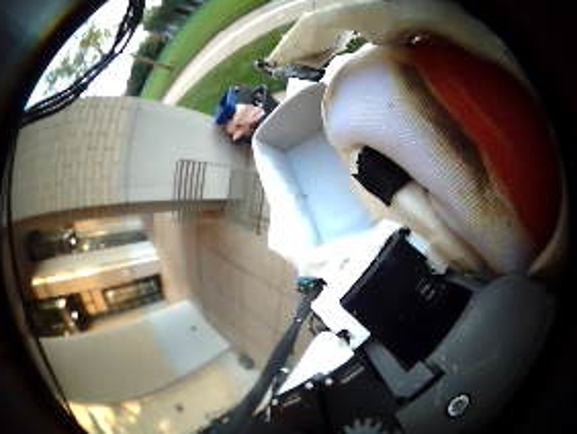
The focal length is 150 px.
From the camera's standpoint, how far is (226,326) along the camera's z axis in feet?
7.713

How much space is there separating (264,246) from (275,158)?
1319mm

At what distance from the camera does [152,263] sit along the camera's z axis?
4150 mm

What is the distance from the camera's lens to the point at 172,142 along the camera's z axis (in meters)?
0.988

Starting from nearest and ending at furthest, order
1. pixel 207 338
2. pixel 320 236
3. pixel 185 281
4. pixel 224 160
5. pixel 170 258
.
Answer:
pixel 320 236 → pixel 224 160 → pixel 207 338 → pixel 185 281 → pixel 170 258

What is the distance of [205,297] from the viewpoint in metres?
2.646

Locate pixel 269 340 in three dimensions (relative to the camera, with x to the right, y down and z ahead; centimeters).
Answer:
(-25.7, 169.8, 175.0)

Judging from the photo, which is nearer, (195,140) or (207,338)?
(195,140)

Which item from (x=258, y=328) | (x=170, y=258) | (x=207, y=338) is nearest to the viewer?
(x=258, y=328)

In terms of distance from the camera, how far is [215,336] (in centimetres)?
257.3

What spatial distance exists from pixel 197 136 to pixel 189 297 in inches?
154.88

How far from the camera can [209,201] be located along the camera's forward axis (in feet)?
4.937

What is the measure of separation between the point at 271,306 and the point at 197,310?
2763 mm

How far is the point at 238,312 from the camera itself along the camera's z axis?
6.720 ft

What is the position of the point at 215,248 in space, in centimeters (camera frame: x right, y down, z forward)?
(-110.3, 47.8, 219.4)

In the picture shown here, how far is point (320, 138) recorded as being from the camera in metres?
0.423

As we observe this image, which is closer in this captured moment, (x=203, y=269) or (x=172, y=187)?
(x=172, y=187)

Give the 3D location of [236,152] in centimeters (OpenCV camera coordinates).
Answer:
(-54.5, -68.5, 152.6)

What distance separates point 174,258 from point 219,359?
9.046ft

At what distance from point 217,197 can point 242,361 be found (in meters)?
2.827

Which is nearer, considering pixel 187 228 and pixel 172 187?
pixel 172 187

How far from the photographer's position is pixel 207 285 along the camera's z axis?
99.11 inches

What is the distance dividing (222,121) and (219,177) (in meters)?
0.523
